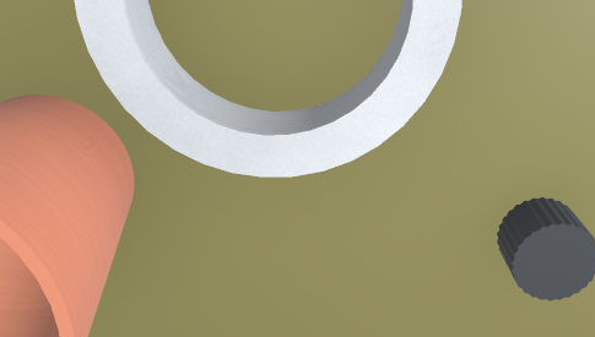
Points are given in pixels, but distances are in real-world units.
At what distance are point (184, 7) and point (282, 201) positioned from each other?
69 millimetres

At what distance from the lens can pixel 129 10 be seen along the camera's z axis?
0.179 m

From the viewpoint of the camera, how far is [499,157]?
211 millimetres

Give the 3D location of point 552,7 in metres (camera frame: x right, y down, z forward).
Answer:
(0.077, -0.048, 0.193)

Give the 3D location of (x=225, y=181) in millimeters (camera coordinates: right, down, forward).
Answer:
(-24, 5, 218)

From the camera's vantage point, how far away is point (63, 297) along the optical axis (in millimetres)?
134

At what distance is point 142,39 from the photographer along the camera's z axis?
0.606ft

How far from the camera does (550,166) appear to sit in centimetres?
21.1

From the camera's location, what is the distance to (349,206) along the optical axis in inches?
8.63

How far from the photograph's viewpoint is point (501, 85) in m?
0.202

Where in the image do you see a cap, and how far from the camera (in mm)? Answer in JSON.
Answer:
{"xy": [547, 249], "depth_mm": 200}

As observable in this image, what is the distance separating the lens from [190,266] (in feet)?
0.755
